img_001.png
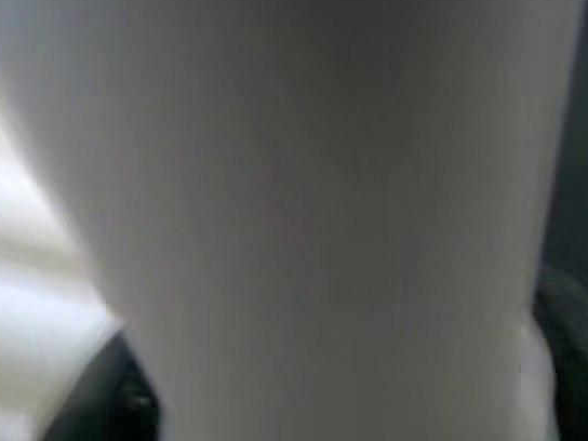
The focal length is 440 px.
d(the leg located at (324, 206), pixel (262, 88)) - 0.5 inches
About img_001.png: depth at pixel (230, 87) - 1.6 inches
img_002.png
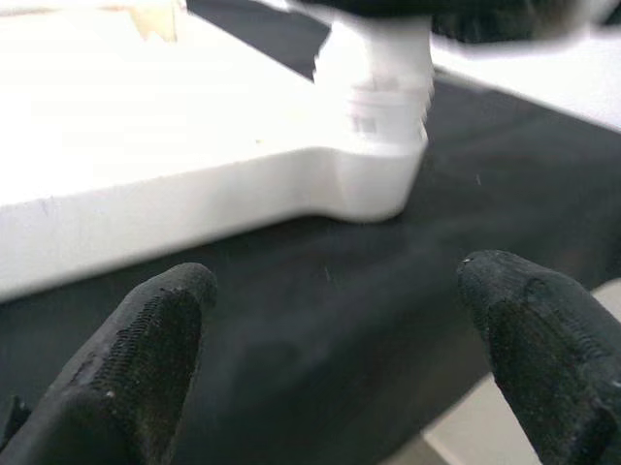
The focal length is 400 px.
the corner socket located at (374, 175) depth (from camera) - 7.9 inches
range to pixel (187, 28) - 13.9 inches
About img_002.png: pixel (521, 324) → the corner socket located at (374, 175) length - 5.3 inches
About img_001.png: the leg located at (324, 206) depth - 1.8 inches
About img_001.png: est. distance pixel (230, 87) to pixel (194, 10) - 0.3 inches
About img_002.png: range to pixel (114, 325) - 2.7 inches
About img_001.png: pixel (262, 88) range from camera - 1.6 inches
